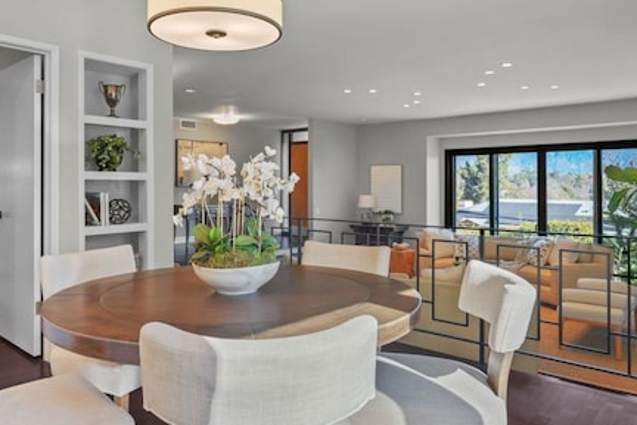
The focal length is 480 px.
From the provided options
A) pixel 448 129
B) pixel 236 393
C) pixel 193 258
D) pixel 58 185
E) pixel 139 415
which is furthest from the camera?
pixel 448 129

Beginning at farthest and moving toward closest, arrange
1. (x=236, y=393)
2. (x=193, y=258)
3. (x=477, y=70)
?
(x=477, y=70), (x=193, y=258), (x=236, y=393)

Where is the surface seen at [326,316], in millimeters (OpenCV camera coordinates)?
(22, 311, 1484)

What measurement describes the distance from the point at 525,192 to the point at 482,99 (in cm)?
233

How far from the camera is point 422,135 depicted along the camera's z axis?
9043mm

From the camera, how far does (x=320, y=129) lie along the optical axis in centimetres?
906

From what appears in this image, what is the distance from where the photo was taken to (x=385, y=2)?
10.8 ft

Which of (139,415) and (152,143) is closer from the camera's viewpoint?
(139,415)

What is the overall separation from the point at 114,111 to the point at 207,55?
132cm

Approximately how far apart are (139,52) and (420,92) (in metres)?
3.94

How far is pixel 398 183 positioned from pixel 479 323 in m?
6.07

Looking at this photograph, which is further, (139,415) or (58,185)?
(58,185)

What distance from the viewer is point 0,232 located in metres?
3.62

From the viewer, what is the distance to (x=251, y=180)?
5.84 feet

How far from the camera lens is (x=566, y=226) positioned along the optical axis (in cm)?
790

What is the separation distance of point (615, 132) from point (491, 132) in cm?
176

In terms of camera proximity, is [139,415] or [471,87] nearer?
[139,415]

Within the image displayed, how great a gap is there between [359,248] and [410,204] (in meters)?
6.83

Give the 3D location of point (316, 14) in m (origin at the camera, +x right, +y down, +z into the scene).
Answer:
(-0.02, -1.48, 3.52)

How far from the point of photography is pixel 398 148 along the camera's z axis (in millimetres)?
9366

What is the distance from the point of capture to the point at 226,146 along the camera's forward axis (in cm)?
984

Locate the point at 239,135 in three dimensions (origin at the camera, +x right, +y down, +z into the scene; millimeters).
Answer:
(-1673, -1641, 10077)

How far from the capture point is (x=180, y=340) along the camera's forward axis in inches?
35.8
